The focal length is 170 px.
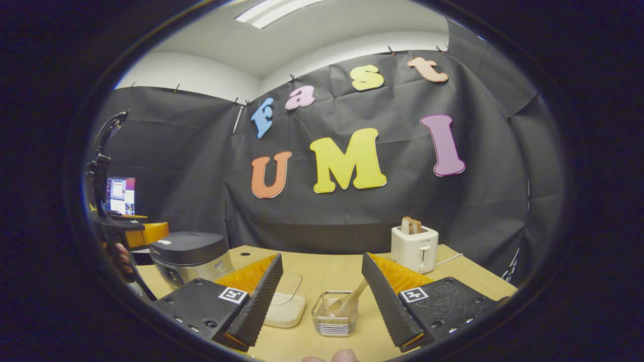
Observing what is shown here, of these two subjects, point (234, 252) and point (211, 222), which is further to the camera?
point (211, 222)

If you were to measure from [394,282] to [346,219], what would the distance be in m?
0.65

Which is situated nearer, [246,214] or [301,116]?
[301,116]

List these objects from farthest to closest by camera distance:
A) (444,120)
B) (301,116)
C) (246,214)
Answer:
1. (246,214)
2. (301,116)
3. (444,120)

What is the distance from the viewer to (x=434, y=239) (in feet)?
1.30

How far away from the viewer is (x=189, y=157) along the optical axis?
0.98 m

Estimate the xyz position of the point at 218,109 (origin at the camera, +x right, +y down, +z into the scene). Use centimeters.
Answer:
(-99.8, -97.5, 119.1)

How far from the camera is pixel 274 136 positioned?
1044 mm

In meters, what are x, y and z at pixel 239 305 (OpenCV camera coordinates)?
(-0.040, 0.062, 0.057)

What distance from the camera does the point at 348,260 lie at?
2.223 ft

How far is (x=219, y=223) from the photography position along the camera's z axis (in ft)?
3.70

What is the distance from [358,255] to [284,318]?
1.831ft

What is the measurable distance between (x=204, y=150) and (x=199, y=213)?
596 millimetres

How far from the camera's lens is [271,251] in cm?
88.6

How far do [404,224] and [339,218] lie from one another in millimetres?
298

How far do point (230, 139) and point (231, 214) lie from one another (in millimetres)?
788

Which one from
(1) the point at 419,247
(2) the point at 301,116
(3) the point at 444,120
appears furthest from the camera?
(2) the point at 301,116

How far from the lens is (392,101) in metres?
0.63

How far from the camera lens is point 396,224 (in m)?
0.63

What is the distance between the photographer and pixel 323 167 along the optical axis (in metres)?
0.81

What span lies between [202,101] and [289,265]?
5.747ft

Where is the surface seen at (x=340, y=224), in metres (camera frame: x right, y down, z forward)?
(0.098, 0.148, 0.738)

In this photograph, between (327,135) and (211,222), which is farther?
(211,222)
